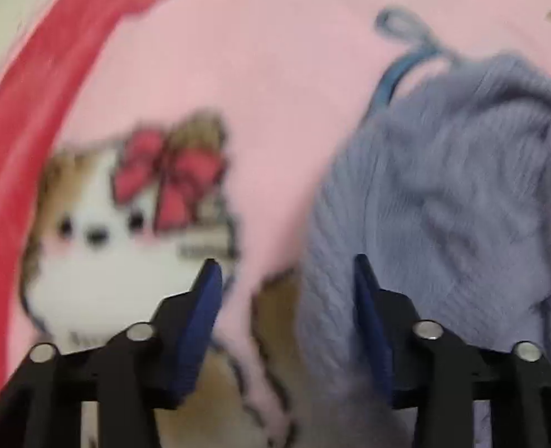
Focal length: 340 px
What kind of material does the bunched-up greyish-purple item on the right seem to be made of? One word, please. Fabric
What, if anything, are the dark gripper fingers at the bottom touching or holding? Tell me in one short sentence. The right finger seems to be pressed against the greyish-purple cloth, while the left one isn't clearly holding anything.
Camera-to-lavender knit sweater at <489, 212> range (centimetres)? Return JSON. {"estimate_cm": 14.6}
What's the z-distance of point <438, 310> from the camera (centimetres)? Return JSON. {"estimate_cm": 13.3}
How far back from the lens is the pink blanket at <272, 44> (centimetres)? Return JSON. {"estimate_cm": 22.8}
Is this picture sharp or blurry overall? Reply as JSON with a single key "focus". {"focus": "blurry"}
